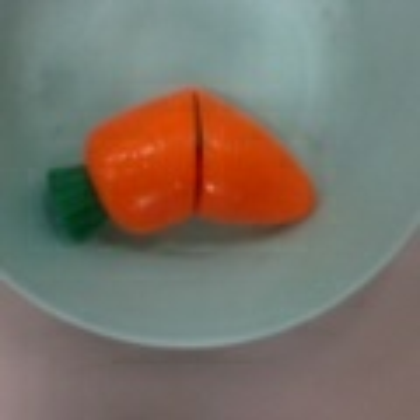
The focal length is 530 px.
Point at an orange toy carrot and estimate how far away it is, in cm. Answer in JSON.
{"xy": [138, 173], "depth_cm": 13.5}
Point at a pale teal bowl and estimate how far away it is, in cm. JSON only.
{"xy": [337, 82], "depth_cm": 16.0}
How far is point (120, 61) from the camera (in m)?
0.16
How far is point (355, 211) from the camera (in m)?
0.15
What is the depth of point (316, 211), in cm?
16.0
